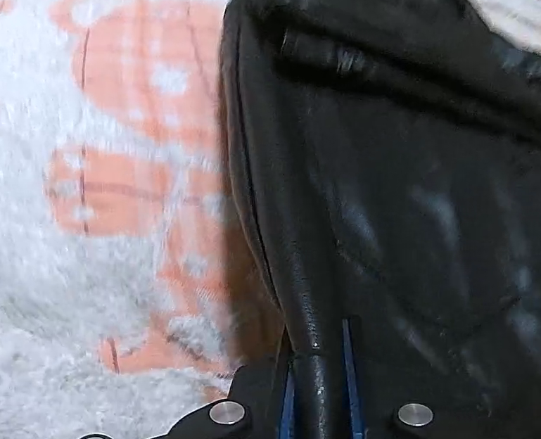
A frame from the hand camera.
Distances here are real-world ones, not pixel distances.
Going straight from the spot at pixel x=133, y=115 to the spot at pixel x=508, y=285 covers 224 mm.
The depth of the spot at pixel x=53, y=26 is 248 mm.
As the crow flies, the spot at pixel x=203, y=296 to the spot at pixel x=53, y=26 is 217 mm.
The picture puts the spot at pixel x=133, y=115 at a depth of 213 mm.
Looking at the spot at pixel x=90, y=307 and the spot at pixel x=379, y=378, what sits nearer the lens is the spot at pixel x=379, y=378.
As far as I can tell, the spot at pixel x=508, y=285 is 216 mm from the camera.
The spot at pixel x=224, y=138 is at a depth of 222 mm.
